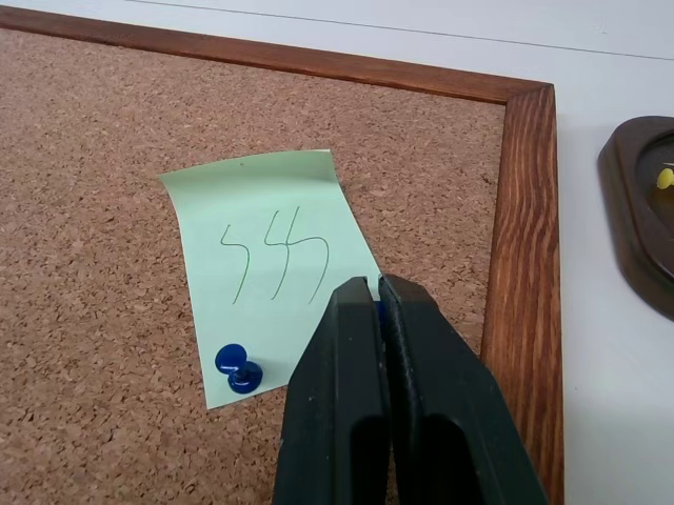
Can you tell how far the point at (81,94) is from the camera? A rough figure will do.
Estimated at 0.17 metres.
How far apart are the point at (400,68) and the point at (585,168) in real space, point to point? A rough figure will do.
0.08 metres or so.
What's the z-distance of the point at (585,168) from the camera? A rough figure will do.
The depth is 0.15 metres.
The point at (640,447) is how far from the camera? A rough figure will do.
0.09 metres, roughly.
